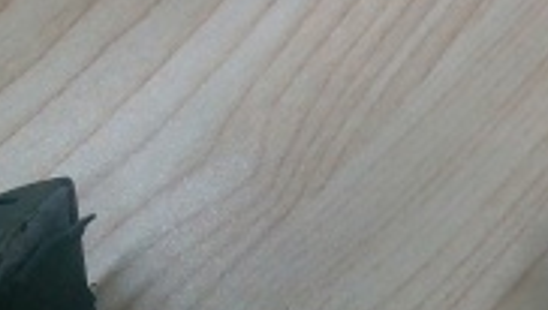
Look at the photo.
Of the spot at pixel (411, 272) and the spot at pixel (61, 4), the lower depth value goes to the spot at pixel (411, 272).
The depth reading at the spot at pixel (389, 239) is 105 mm.
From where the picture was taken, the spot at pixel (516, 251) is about 104 mm away.
